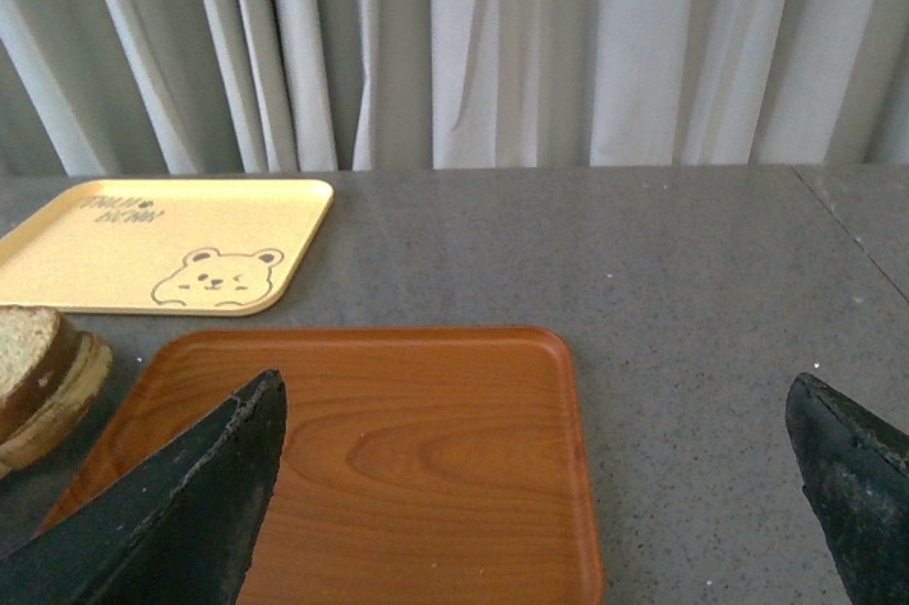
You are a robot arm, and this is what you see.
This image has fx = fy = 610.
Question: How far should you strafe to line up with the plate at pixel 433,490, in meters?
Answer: 0.040 meters to the left or so.

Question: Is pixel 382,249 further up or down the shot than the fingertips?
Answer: In the shot, pixel 382,249 appears further up.

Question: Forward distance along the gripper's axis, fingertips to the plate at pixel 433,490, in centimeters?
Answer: 16.3 centimeters or so.

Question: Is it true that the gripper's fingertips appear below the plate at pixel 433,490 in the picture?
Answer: No.

